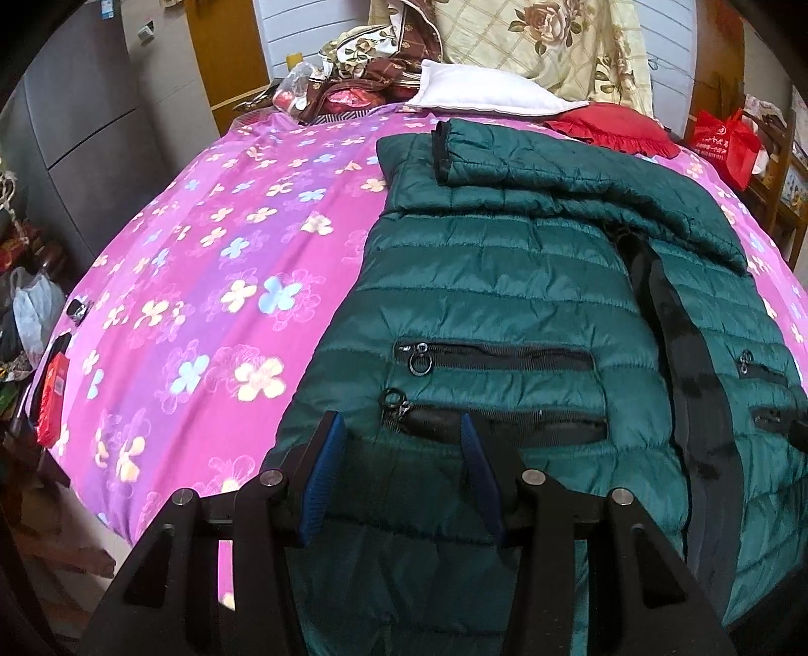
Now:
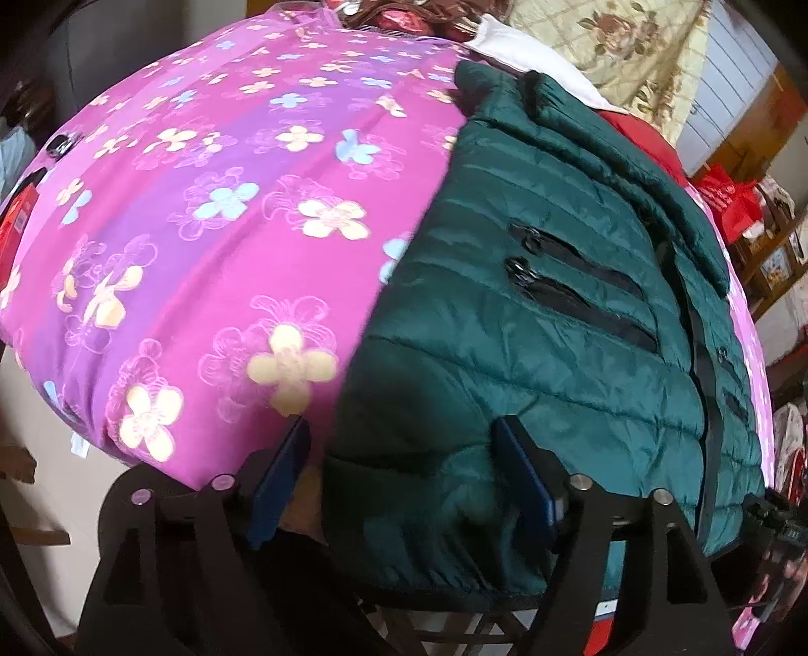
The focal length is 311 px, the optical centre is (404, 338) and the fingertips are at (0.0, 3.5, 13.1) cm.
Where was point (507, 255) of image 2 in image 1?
[382, 391]
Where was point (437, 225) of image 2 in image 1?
[306, 384]
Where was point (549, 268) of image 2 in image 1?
[438, 386]
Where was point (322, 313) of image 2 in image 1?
[251, 468]
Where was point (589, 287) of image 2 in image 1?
[498, 388]
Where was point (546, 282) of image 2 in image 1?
[424, 411]
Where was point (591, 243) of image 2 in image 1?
[512, 320]
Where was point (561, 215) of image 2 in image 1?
[468, 301]
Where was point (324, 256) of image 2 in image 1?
[253, 418]
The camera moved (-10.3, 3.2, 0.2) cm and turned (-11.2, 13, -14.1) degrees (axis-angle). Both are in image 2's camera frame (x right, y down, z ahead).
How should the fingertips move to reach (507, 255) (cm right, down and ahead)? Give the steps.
In image 1: (382, 391)
Lens distortion: small
Corrected for the turn = (382, 391) rotated by (11.2, -13, 14.1) degrees = (305, 315)
Disparity in x = 305 - 507 = -202 px
Pixels from centre = 305 - 404 = -99 px
Depth = (focal length * move right - pixels from centre * move ahead) / disparity = (311 * (-10.3) - (-99) * 0.2) / (-202) = (-3203.3 - (-19.8)) / (-202) = -3183.5 / (-202) = 15.8 cm
Right of the camera: about 5.5 cm
Down from the camera: about -4.5 cm
Offset = (right, down, depth) - fingertips = (5.5, -4.5, 15.8) - (0.0, 3.5, 13.1) = (5.5, -8.0, 2.7) cm
Between the fingers? no
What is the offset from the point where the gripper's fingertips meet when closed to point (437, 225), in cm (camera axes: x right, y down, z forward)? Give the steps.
In image 1: (306, 384)
Lens distortion: small
Corrected for the turn = (306, 384) rotated by (11.2, -13, 14.1) degrees = (220, 288)
Disparity in x = 220 - 437 = -217 px
Pixels from centre = 220 - 404 = -184 px
Depth = (focal length * move right - pixels from centre * move ahead) / disparity = (311 * (-10.3) - (-184) * 0.2) / (-217) = (-3203.3 - (-36.8)) / (-217) = -3166.5 / (-217) = 14.6 cm
Right of the camera: about 1.6 cm
Down from the camera: about -5.6 cm
Offset = (right, down, depth) - fingertips = (1.6, -5.6, 14.6) - (0.0, 3.5, 13.1) = (1.6, -9.1, 1.5) cm
Between the fingers? no
